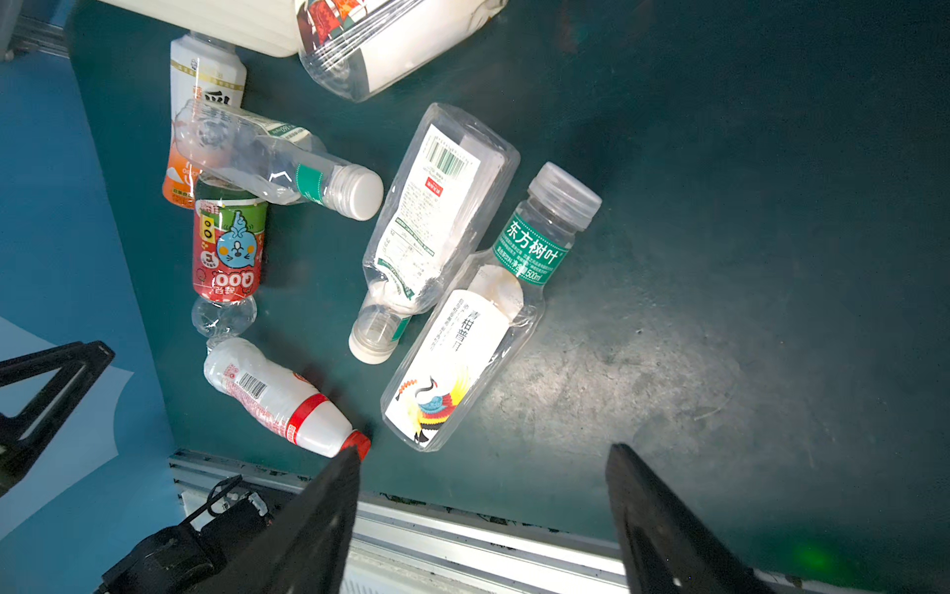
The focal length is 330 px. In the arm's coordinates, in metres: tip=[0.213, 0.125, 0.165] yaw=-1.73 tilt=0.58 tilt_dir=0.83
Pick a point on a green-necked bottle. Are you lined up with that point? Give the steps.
Green-necked bottle: pixel (463, 349)
Spot straight below the gripper: (582, 317)
Offset right in the image ≈ -0.059 m
Offset up in the image ≈ -0.011 m
Image right, in the arm's axes = (cos(yaw), sin(yaw)) = (cos(-1.73), sin(-1.73)) = (-0.159, -0.987)
Image up, in the arm's axes = (-sin(yaw), cos(yaw)) = (0.987, -0.159)
Move = offset right * image right + offset up * image up = -0.059 * (-0.159, -0.987) + (-0.011) * (0.987, -0.159) = (-0.001, 0.060) m
Goal = tip + move = (0.213, 0.125) + (-0.001, 0.060) = (0.212, 0.185) m
Distance to move = sqrt((-0.001)^2 + 0.060^2) = 0.060 m
Lined up (within 0.02 m)? 0.060 >= 0.02, so no
